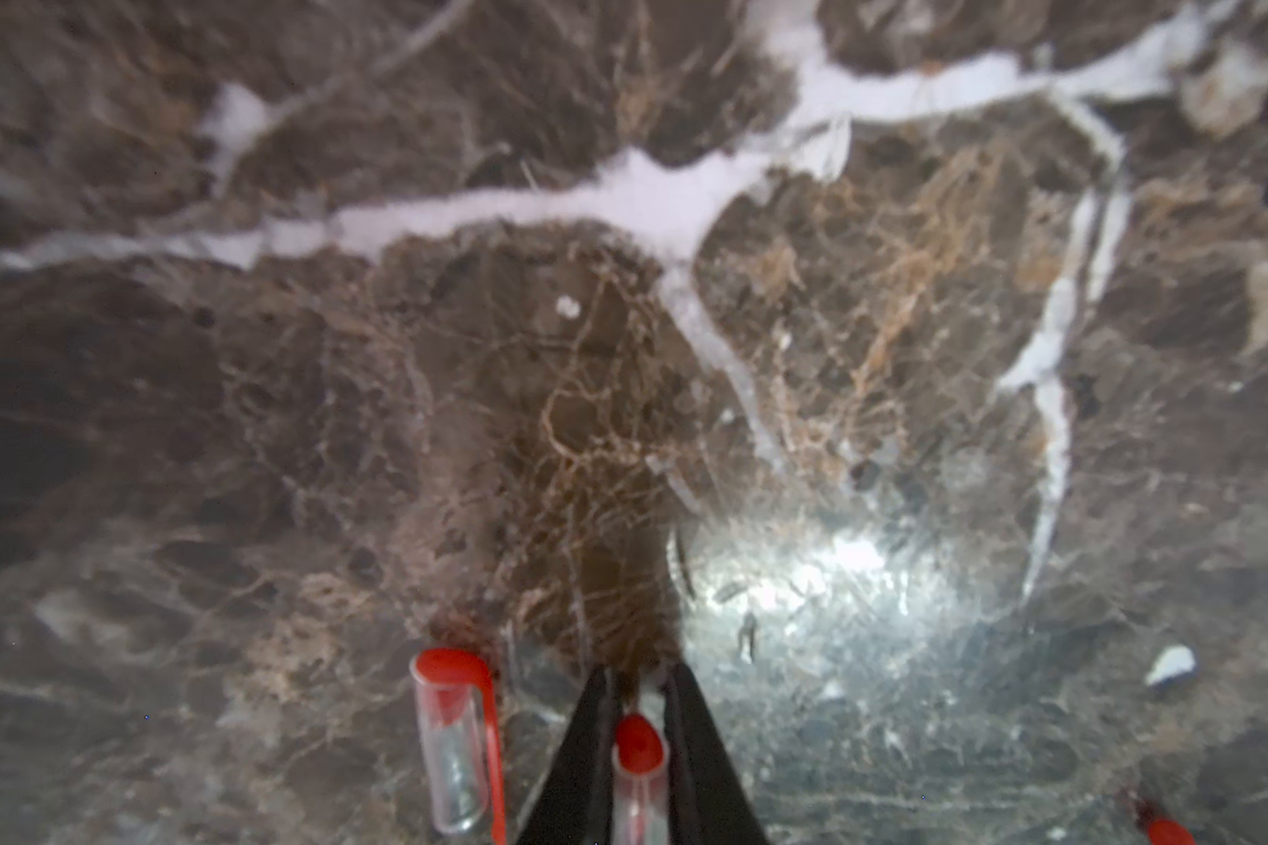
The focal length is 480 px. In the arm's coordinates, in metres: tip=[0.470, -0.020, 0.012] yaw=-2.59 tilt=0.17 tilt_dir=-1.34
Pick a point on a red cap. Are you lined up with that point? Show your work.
Red cap: pixel (638, 761)
Going straight down, the gripper lands at: (633, 694)
Offset right in the picture ≈ 0.001 m
Offset up in the picture ≈ -0.003 m
Picture right, in the arm's axes = (cos(yaw), sin(yaw)) = (cos(-2.59), sin(-2.59)) = (-0.852, -0.524)
Picture up, in the arm's axes = (-sin(yaw), cos(yaw)) = (0.524, -0.852)
Move = offset right * picture right + offset up * picture up = 0.001 * (-0.852, -0.524) + (-0.003) * (0.524, -0.852) = (-0.002, 0.002) m
Target = tip + move = (0.470, -0.020) + (-0.002, 0.002) = (0.468, -0.018) m
Length of the move = sqrt((-0.002)^2 + 0.002^2) = 0.003 m
Lined up (within 0.02 m)? 0.003 < 0.02, so yes
